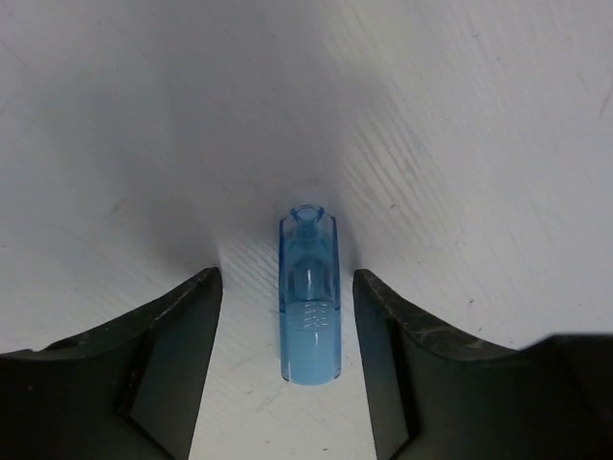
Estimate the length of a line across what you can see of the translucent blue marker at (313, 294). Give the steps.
Real span ≈ 2.3 cm
Edge pixels: (280, 295), (339, 294)
Span in pixels = √((339 − 280)² + (295 − 294)²) = 59 px
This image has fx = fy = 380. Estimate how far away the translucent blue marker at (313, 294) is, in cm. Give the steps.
Distance = focal length × real span ÷ span in pixels = 380 × 2.3 ÷ 59 = 14.8 cm
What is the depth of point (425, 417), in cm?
6.4
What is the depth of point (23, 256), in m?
0.139
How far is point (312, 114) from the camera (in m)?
0.120
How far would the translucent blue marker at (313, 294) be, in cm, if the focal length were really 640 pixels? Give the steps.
Distance = focal length × real span ÷ span in pixels = 640 × 2.3 ÷ 59 = 24.9 cm
